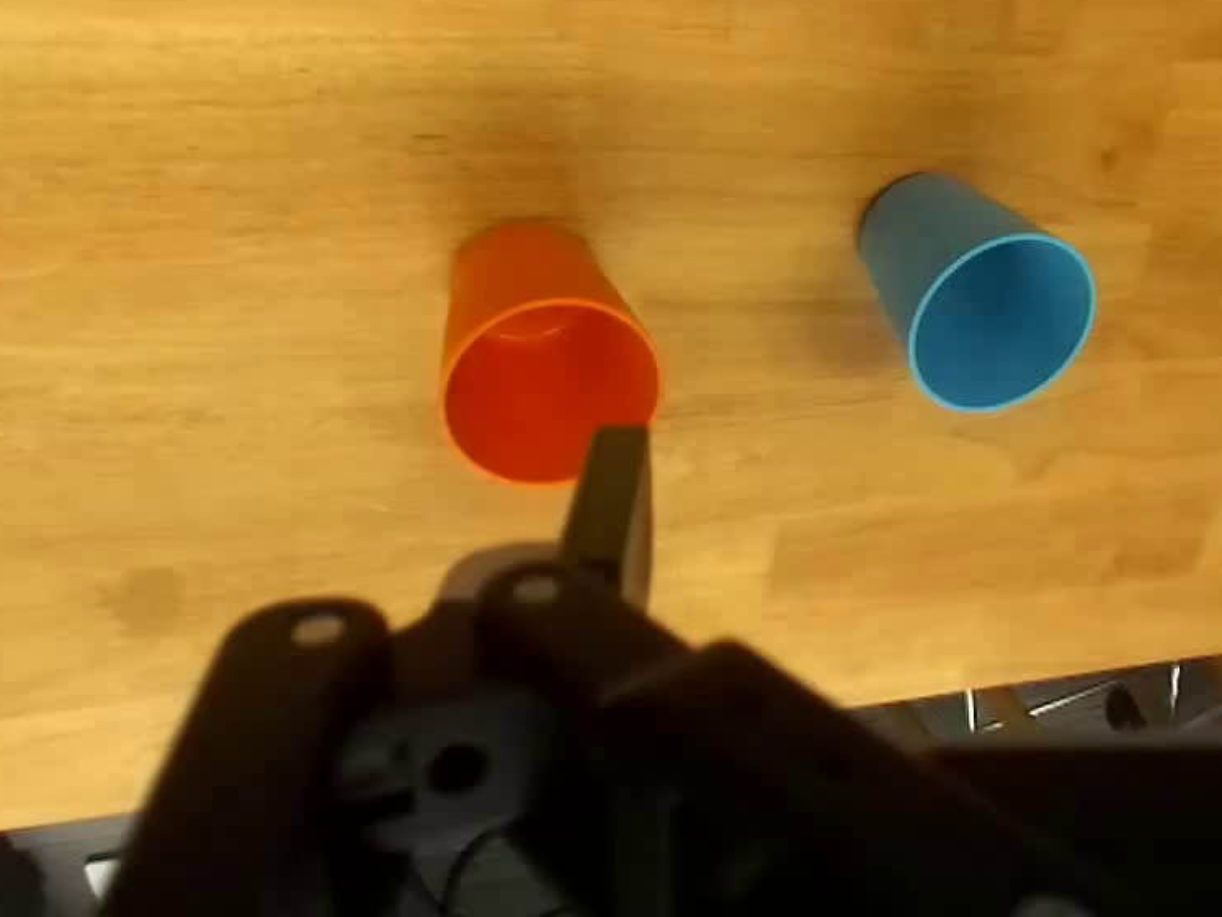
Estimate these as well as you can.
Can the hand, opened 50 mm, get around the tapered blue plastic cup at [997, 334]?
no
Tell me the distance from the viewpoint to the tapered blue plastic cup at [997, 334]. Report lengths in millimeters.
493
